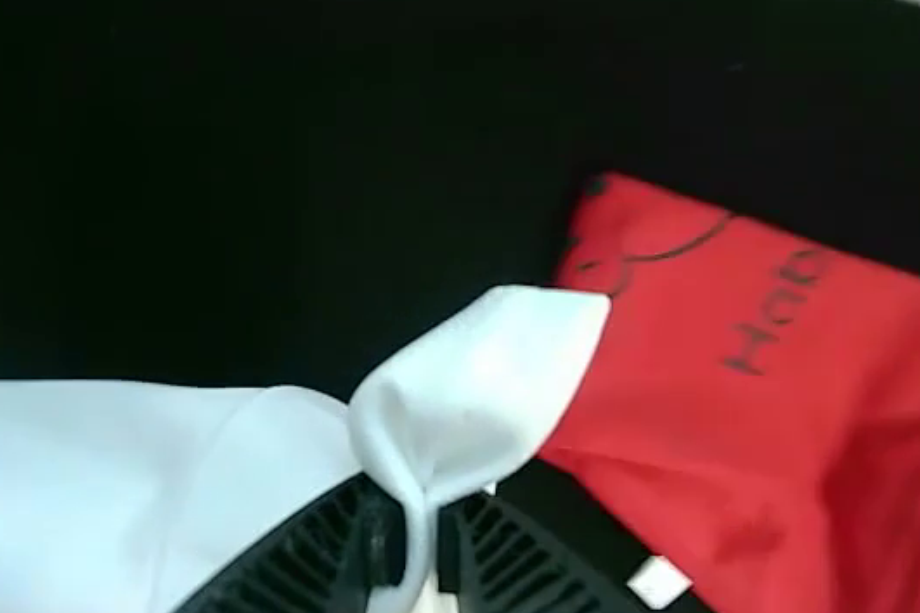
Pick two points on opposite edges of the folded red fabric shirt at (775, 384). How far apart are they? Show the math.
Physical size ≈ 14.1 cm
Endpoints: (694, 588), (830, 250)
Apparent size = √((830 − 694)² + (588 − 250)²) = 364 px
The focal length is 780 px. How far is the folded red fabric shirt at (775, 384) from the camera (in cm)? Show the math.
Distance from the camera = focal length × physical size ÷ apparent size = 780 × 14.1 ÷ 364 = 30.2 cm
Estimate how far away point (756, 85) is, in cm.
32.7
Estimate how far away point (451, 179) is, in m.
0.304
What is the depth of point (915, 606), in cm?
28.0
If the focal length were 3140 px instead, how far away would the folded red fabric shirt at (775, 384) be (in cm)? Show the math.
Distance from the camera = focal length × physical size ÷ apparent size = 3140 × 14.1 ÷ 364 = 121.6 cm
